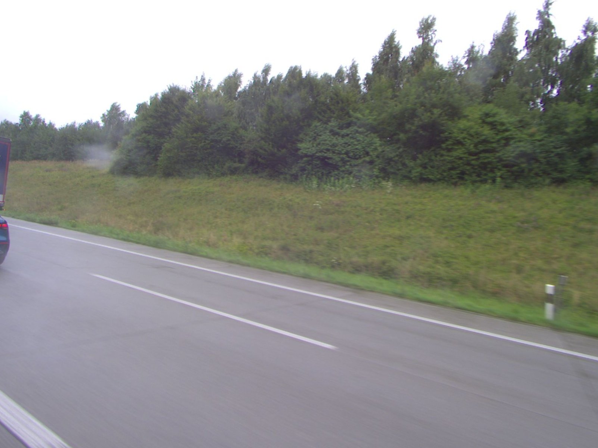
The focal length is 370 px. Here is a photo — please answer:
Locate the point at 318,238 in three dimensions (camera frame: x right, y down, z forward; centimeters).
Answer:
(100, 68, 1850)

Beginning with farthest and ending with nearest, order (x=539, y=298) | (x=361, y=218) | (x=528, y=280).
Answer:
(x=361, y=218), (x=528, y=280), (x=539, y=298)

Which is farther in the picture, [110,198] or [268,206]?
[110,198]

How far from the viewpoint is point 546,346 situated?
6.96 meters

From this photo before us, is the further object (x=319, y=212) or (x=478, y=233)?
(x=319, y=212)

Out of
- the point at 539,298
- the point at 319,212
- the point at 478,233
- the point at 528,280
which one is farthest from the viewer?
the point at 319,212

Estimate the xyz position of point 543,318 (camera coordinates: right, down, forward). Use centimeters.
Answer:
(644, 240, 965)

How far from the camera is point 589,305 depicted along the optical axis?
464 inches

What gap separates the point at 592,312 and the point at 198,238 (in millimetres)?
15452

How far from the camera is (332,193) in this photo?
82.3 feet

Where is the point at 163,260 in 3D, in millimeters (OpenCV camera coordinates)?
(-4612, 1212, 12561)

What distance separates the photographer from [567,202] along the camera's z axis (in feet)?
63.1

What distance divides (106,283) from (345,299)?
5478 mm

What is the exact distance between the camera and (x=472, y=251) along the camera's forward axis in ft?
51.4

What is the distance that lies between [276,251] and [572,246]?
12.8 metres

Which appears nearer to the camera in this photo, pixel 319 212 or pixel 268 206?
pixel 319 212

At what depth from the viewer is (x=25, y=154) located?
17587 mm

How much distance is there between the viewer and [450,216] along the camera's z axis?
1933 cm

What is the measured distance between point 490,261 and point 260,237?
36.2ft

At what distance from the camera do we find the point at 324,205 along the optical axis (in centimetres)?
2317

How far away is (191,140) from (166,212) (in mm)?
10361

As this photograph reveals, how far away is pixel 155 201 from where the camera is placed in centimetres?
2982

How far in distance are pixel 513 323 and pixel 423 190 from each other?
14.9m
